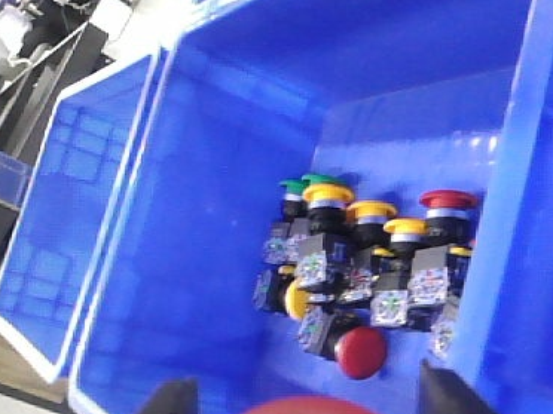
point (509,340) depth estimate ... 8.9 inches
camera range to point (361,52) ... 20.5 inches
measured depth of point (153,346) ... 24.4 inches
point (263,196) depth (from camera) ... 26.5 inches
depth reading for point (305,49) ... 21.7 inches
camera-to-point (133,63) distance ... 30.4 inches
